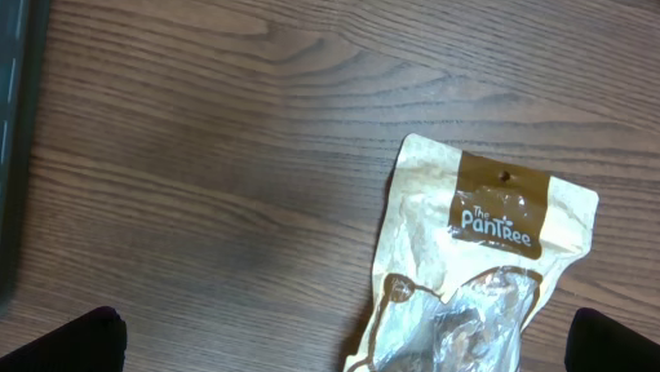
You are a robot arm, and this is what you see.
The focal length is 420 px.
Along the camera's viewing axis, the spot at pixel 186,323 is 31.3cm out.
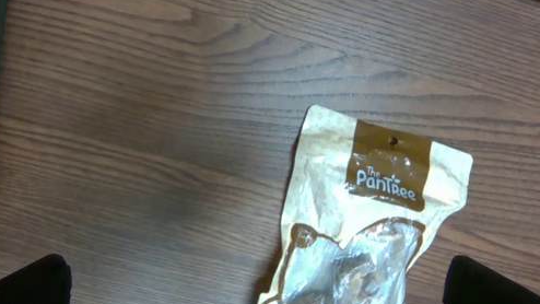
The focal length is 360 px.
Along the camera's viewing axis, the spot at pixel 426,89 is 31.2cm out.
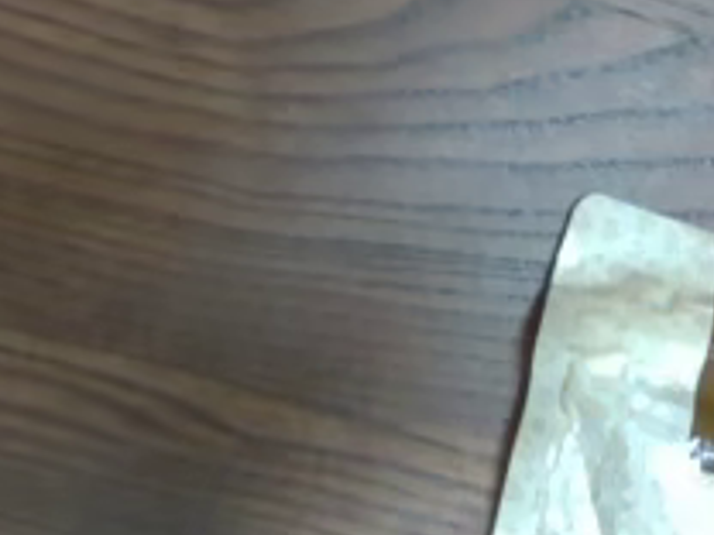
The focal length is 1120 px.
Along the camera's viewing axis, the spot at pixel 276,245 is 29.9cm out.
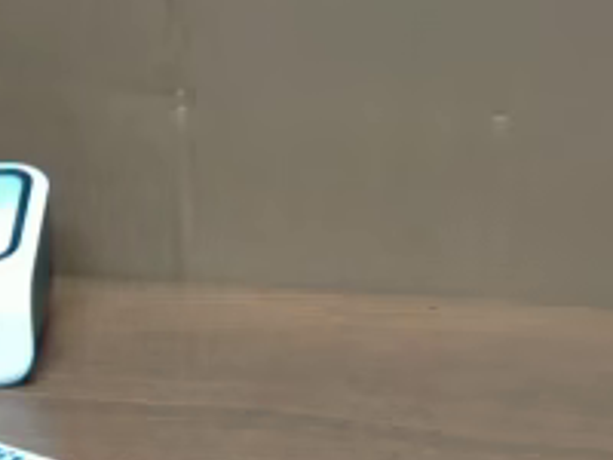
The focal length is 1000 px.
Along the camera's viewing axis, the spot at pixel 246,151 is 62.0cm out.
